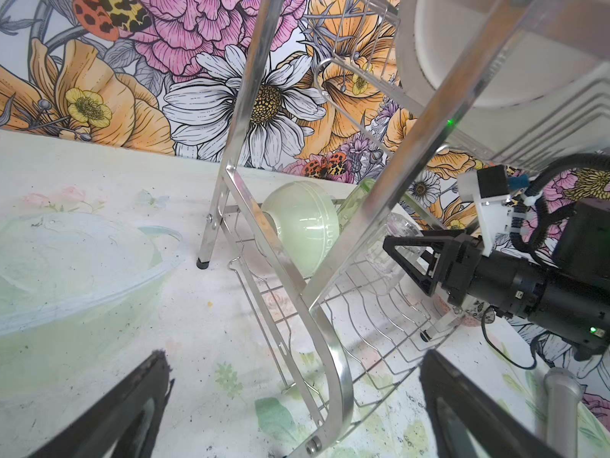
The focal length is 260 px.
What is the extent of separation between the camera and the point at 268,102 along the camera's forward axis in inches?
20.86

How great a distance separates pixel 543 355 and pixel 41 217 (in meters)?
0.967

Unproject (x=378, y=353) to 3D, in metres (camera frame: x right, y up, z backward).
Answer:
(0.106, -0.168, -0.383)

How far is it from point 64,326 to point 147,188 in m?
0.222

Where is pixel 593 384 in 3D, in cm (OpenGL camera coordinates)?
(59.4, -30.0, -56.5)

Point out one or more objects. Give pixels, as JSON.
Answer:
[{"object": "clear shallow dish", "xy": [50, 270]}]

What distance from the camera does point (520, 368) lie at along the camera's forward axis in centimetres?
51.4

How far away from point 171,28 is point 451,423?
0.526 meters

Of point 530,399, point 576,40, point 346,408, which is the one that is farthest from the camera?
point 530,399

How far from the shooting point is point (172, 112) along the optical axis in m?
0.464

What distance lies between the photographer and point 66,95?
0.383m

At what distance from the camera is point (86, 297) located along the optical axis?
10.20 inches

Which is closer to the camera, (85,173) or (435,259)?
(435,259)

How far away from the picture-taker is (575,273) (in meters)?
0.242

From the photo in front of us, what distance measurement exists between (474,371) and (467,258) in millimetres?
282

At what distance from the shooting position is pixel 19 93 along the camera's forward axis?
1.175 ft

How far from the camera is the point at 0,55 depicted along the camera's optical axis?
0.325 m

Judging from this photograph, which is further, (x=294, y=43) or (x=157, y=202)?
(x=294, y=43)
